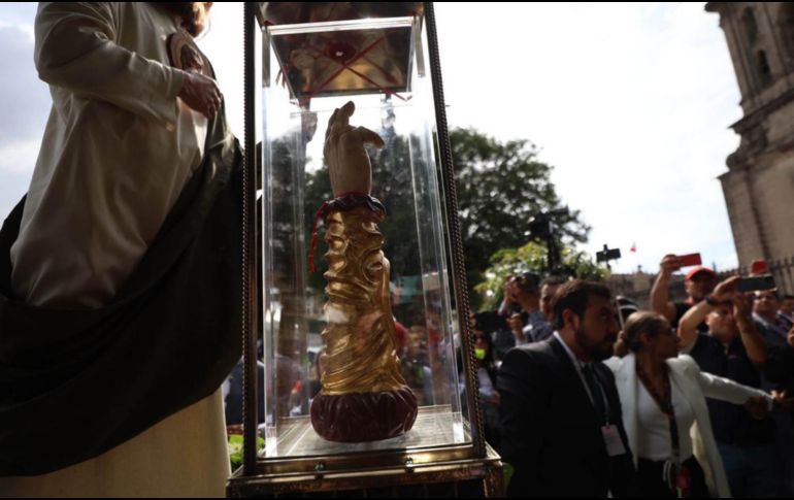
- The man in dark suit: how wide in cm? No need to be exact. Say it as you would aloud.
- forty-one centimetres
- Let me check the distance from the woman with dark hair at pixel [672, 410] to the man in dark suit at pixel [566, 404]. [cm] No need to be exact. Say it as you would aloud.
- sixty-four centimetres
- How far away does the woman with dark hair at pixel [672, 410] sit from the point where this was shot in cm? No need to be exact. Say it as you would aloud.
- two hundred fifty-three centimetres
